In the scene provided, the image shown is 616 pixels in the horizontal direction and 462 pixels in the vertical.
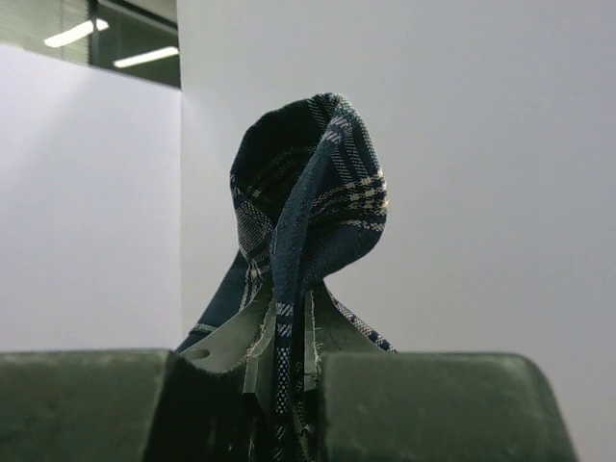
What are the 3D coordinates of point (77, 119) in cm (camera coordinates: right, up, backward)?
(-42.1, 20.7, -68.2)

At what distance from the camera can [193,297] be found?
84.6 centimetres

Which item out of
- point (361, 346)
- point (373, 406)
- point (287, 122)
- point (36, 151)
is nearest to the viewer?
point (373, 406)

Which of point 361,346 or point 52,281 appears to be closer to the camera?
point 361,346

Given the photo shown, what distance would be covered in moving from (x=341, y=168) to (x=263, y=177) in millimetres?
33

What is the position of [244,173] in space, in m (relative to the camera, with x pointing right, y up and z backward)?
(-0.023, 0.022, -0.137)

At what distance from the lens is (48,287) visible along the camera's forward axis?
0.671 metres

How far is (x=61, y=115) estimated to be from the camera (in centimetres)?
66.2

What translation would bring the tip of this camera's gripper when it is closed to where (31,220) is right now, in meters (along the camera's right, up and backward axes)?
(-0.473, 0.041, -0.496)

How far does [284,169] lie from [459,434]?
0.116 meters

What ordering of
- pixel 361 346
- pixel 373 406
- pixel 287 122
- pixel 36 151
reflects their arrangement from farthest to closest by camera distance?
1. pixel 36 151
2. pixel 287 122
3. pixel 361 346
4. pixel 373 406

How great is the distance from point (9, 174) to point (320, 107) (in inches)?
27.63

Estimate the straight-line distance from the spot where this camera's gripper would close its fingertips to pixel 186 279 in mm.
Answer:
771

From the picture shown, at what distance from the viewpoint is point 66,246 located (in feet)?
2.265

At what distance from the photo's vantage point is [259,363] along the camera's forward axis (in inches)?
2.66

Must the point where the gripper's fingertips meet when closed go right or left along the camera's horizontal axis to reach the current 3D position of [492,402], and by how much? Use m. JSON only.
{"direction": "right", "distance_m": 0.020}

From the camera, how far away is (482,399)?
0.102ft

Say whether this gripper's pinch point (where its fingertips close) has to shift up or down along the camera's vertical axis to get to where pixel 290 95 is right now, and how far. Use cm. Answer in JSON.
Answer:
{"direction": "up", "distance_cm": 24.4}

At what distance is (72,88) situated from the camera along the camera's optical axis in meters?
0.672

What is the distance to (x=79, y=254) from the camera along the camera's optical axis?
708 mm

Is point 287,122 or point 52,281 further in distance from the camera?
point 52,281

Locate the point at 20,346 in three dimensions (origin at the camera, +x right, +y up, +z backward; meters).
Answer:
(-0.496, -0.194, -0.645)

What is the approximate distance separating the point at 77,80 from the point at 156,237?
33.1 centimetres

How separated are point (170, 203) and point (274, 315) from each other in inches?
31.77

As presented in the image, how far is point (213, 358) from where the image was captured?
0.237 feet

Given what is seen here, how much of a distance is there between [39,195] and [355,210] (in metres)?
0.715

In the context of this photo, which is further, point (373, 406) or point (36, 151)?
point (36, 151)
